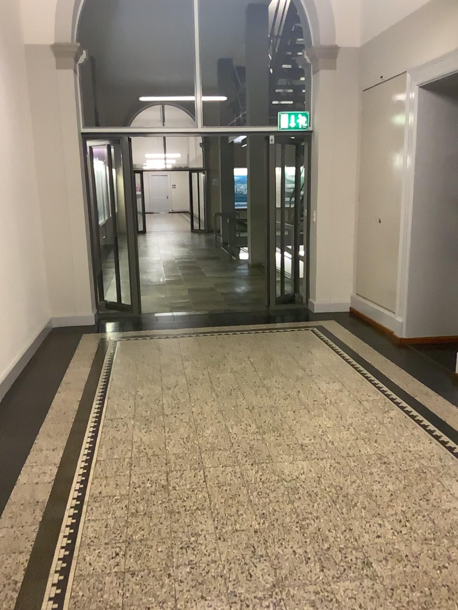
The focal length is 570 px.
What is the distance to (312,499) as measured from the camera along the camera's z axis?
9.23 ft

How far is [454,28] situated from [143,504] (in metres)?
4.12

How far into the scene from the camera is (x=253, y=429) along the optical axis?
3.63m

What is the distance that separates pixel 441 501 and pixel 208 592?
4.14ft

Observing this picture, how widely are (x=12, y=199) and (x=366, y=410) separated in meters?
3.29

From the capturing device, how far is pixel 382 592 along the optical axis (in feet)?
7.11

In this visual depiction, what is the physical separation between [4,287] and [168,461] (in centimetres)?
214

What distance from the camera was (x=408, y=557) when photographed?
2361mm

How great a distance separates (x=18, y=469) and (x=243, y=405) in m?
1.56

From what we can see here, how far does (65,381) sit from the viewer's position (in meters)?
4.55

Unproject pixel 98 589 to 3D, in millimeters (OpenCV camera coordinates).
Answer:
(-507, 1106, 2205)

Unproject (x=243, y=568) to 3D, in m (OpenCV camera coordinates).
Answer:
(0.06, 1.07, 2.31)

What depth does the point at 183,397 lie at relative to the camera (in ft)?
13.7

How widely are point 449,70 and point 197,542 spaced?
4.02 metres

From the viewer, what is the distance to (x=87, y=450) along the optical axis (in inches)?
133

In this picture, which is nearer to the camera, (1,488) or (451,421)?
(1,488)

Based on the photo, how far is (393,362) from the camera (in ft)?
16.3

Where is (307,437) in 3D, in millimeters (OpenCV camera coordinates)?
(482, 816, 3506)

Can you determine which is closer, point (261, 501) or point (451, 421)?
point (261, 501)

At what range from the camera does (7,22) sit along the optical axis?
4798mm
